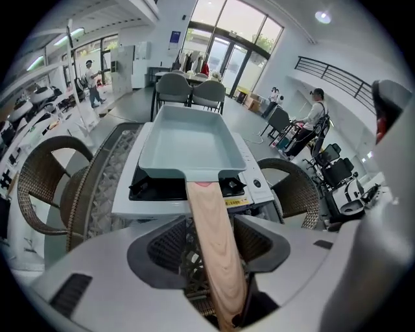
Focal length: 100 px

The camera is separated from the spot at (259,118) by 328.7 centimeters.
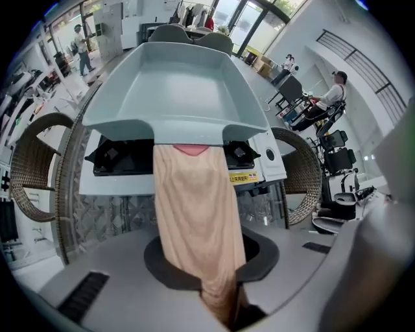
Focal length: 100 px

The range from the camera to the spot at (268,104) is 176.3 centimeters.
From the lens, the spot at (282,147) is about 147.7 centimeters away.
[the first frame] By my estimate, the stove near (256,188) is 21.5 centimeters from the camera.
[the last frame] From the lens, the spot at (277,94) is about 151.9 centimeters away.
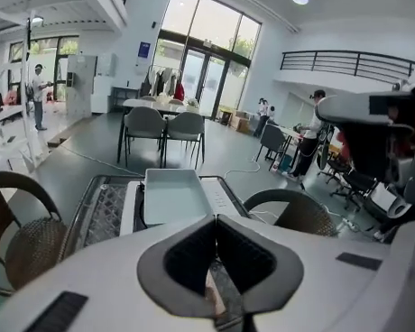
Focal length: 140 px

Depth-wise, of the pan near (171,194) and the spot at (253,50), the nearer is the pan near (171,194).
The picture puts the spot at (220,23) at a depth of 324.4 centimeters.
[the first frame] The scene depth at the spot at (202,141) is 23.0 centimeters.
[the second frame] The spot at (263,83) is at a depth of 222.8 centimeters.
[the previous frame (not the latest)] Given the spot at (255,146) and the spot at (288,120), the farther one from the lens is the spot at (288,120).
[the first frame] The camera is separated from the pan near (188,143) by 21.2 centimeters.
